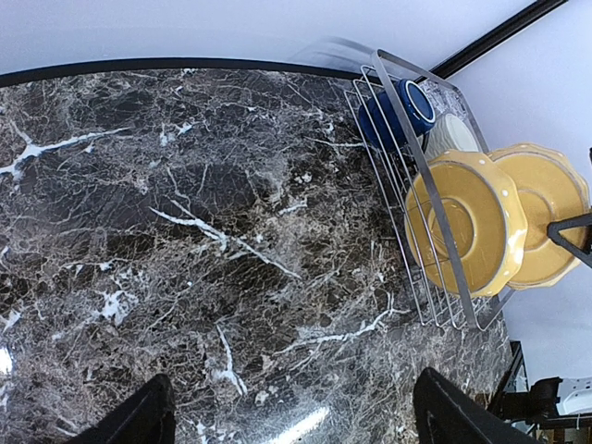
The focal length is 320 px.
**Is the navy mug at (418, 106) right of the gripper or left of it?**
Right

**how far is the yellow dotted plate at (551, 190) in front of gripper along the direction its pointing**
23 cm

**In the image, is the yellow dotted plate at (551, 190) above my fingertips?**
Yes

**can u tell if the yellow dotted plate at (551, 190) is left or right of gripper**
Right

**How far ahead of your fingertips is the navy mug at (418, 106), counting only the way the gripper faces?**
36 cm

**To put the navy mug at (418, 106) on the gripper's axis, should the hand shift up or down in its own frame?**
Up

